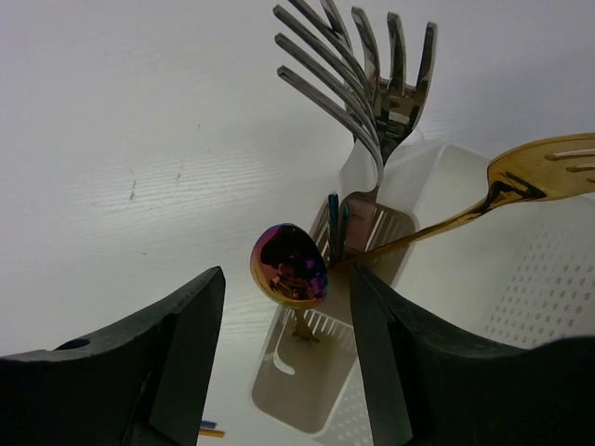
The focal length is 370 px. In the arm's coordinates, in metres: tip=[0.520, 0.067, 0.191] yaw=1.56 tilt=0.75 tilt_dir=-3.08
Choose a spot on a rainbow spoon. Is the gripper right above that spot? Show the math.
Rainbow spoon: at (289, 266)
Going straight down, the gripper lands at: (286, 273)
Offset right in the image ≈ 0.002 m
Offset up in the image ≈ 0.004 m
Image right, in the arm's axes = (cos(yaw), sin(yaw)) = (cos(1.56), sin(1.56)) = (0.011, 1.000)
Image up, in the arm's axes = (-sin(yaw), cos(yaw)) = (-1.000, 0.011)
Move = offset right * image right + offset up * image up = 0.002 * (0.011, 1.000) + 0.004 * (-1.000, 0.011) = (-0.004, 0.002) m
New position = tip + move = (0.520, 0.067) + (-0.004, 0.002) = (0.516, 0.069) m
Length of the move = sqrt((-0.004)^2 + 0.002^2) = 0.004 m
Lined up (within 0.02 m)? 0.004 < 0.02, so yes
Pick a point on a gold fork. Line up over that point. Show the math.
Gold fork: at (548, 172)
Going straight down, the gripper lands at: (286, 273)
Offset right in the image ≈ 0.074 m
Offset up in the image ≈ 0.039 m
Image right, in the arm's axes = (cos(yaw), sin(yaw)) = (cos(1.56), sin(1.56)) = (0.011, 1.000)
Image up, in the arm's axes = (-sin(yaw), cos(yaw)) = (-1.000, 0.011)
Move = offset right * image right + offset up * image up = 0.074 * (0.011, 1.000) + 0.039 * (-1.000, 0.011) = (-0.038, 0.074) m
New position = tip + move = (0.520, 0.067) + (-0.038, 0.074) = (0.482, 0.141) m
Length of the move = sqrt((-0.038)^2 + 0.074^2) = 0.083 m
Already lined up (within 0.02 m)? 0.083 >= 0.02, so no
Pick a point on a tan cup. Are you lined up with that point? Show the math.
Tan cup: at (307, 372)
Going straight down, the gripper lands at: (286, 273)
Offset right in the image ≈ 0.004 m
Offset up in the image ≈ -0.077 m
Image right, in the arm's axes = (cos(yaw), sin(yaw)) = (cos(1.56), sin(1.56)) = (0.011, 1.000)
Image up, in the arm's axes = (-sin(yaw), cos(yaw)) = (-1.000, 0.011)
Move = offset right * image right + offset up * image up = 0.004 * (0.011, 1.000) + (-0.077) * (-1.000, 0.011) = (0.077, 0.003) m
New position = tip + move = (0.520, 0.067) + (0.077, 0.003) = (0.597, 0.070) m
Length of the move = sqrt(0.077^2 + 0.003^2) = 0.077 m
Lined up (within 0.02 m)? 0.077 >= 0.02, so no
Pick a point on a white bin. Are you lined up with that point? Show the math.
White bin: at (548, 288)
Going straight down, the gripper lands at: (286, 273)
Offset right in the image ≈ 0.164 m
Offset up in the image ≈ -0.037 m
Image right, in the arm's axes = (cos(yaw), sin(yaw)) = (cos(1.56), sin(1.56)) = (0.011, 1.000)
Image up, in the arm's axes = (-sin(yaw), cos(yaw)) = (-1.000, 0.011)
Move = offset right * image right + offset up * image up = 0.164 * (0.011, 1.000) + (-0.037) * (-1.000, 0.011) = (0.039, 0.164) m
New position = tip + move = (0.520, 0.067) + (0.039, 0.164) = (0.559, 0.231) m
Length of the move = sqrt(0.039^2 + 0.164^2) = 0.169 m
Lined up (within 0.02 m)? 0.169 >= 0.02, so no
